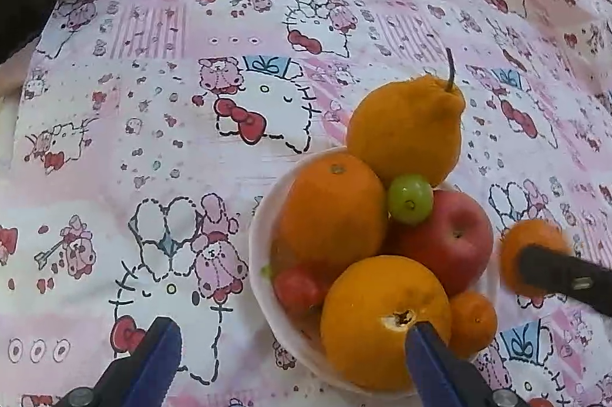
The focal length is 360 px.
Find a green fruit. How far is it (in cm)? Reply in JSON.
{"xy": [408, 194], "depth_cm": 21.4}
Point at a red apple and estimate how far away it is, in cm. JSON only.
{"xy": [451, 241], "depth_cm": 22.3}
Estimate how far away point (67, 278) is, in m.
0.22
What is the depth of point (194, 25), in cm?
36.2
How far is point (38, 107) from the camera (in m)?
0.28
